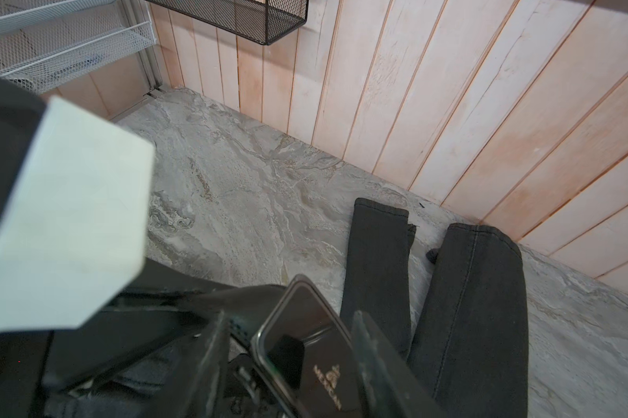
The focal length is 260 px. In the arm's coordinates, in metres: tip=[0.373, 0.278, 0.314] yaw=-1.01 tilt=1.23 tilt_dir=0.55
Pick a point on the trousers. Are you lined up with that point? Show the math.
Trousers: pixel (470, 314)
Where the gripper would land if lowered vertically: (280, 414)
Error right in the image ≈ 0.259 m
Error up in the image ≈ 0.102 m
Image right, in the arm's axes = (cos(yaw), sin(yaw)) = (cos(-1.01), sin(-1.01)) = (0.532, -0.847)
Image up, in the arm's axes = (-sin(yaw), cos(yaw)) = (0.847, 0.532)
Move = error right × image right + error up × image up = 0.259 × (0.532, -0.847) + 0.102 × (0.847, 0.532) = (0.224, -0.165) m
Goal = tip + move = (0.373, 0.278) + (0.224, -0.165) = (0.597, 0.113) m
Distance to move = √(0.224² + (-0.165)²) = 0.278 m
Lined up (within 0.02 m)? 0.278 ≥ 0.02, so no
